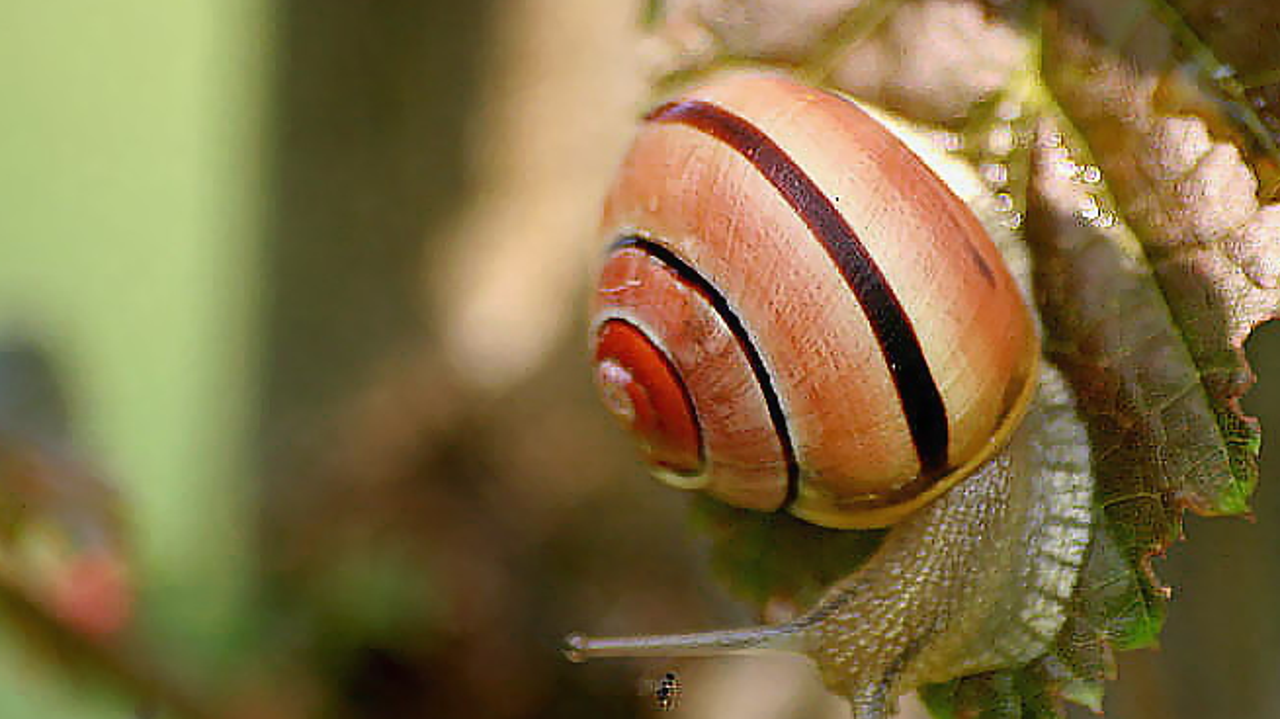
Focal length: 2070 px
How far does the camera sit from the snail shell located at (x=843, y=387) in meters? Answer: Estimated at 0.085 m.
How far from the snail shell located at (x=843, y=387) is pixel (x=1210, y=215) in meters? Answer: approx 0.016 m
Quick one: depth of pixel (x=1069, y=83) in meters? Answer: It's about 0.088 m away.
